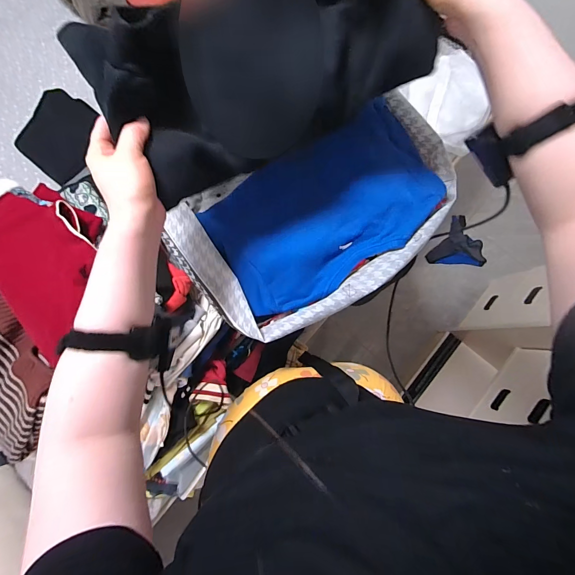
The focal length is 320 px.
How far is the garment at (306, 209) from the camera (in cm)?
54.3
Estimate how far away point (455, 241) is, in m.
1.58
